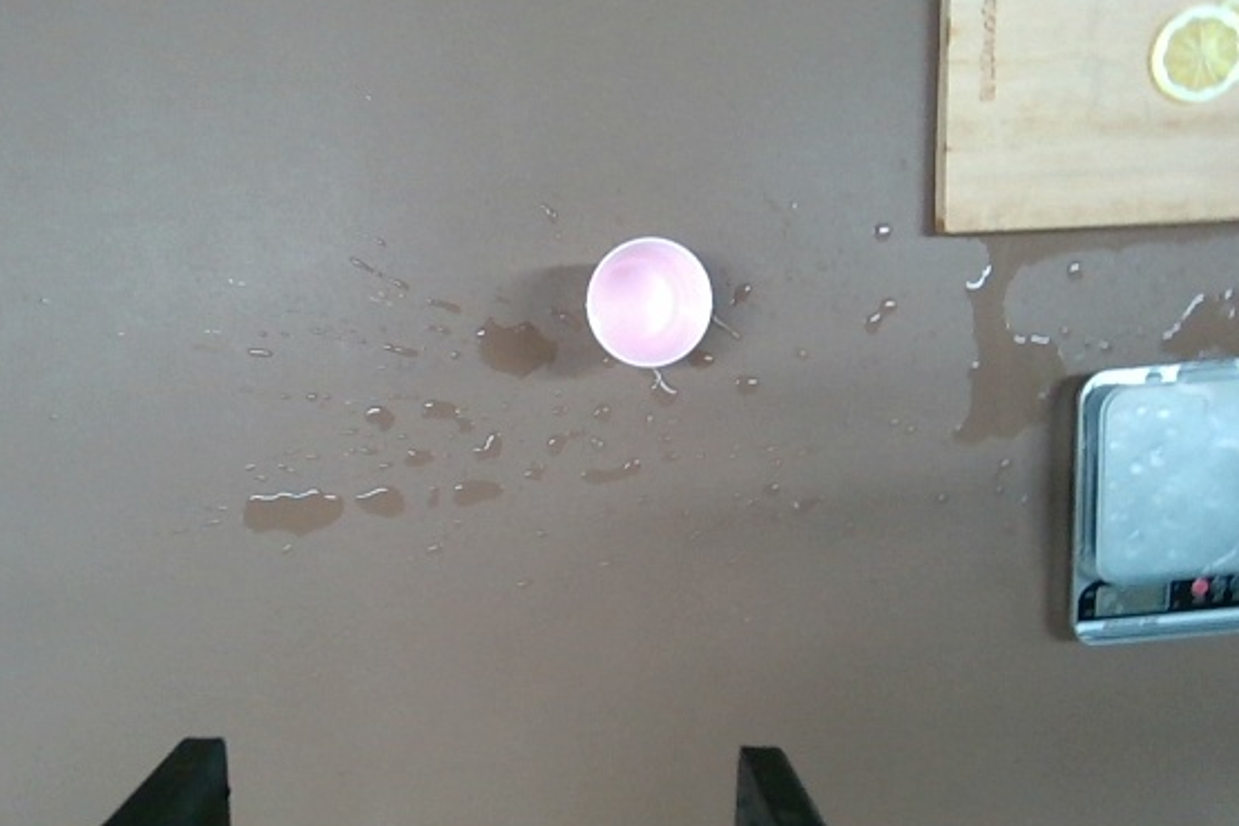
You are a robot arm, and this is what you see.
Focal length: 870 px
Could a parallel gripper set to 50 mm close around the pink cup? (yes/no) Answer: No.
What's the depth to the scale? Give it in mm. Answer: 602 mm.
